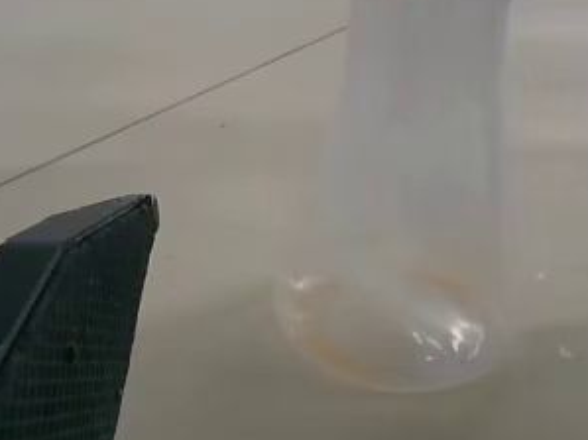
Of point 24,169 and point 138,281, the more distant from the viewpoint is point 24,169.
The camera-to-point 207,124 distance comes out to 0.403 m.
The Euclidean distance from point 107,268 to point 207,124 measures 0.322 m.
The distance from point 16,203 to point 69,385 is 0.269 m.
